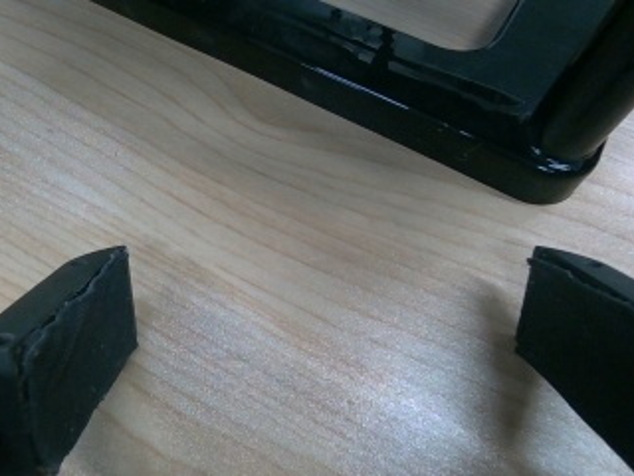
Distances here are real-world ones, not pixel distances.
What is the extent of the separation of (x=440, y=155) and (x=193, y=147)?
0.070 metres

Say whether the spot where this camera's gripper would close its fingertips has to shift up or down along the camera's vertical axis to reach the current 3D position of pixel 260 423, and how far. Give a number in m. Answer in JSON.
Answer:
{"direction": "down", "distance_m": 0.033}

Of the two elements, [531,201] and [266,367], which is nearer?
[266,367]

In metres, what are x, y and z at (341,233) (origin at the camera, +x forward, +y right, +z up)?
(0.112, 0.006, 0.001)

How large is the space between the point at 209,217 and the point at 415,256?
5.4 centimetres

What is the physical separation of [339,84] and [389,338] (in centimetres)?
7.1

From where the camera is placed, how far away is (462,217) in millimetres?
116

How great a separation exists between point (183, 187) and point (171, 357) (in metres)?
0.046

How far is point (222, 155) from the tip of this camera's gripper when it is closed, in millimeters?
42

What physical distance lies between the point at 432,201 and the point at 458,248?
0.049ft

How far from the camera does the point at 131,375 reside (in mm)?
93

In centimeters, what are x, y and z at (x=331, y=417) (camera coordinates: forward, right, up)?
(9.2, 0.3, -3.8)

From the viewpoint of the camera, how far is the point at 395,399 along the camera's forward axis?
0.308 ft

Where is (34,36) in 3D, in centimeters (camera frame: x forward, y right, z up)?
(14.3, -9.8, 7.0)

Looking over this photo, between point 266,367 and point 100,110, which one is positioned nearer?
point 266,367

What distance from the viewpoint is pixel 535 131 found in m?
0.110

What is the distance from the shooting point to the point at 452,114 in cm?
11.5

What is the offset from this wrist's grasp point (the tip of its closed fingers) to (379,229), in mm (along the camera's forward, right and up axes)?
(1, 15, 9)

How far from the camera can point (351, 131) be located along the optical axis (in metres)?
0.128

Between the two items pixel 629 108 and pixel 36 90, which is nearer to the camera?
pixel 629 108

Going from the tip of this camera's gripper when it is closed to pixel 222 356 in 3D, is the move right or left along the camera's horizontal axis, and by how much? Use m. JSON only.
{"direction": "left", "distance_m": 0.023}

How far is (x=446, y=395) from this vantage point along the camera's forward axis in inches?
3.74

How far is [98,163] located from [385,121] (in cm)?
8.3

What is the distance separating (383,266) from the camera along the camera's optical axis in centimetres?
10.8

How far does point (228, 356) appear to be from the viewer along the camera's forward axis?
9.6 cm
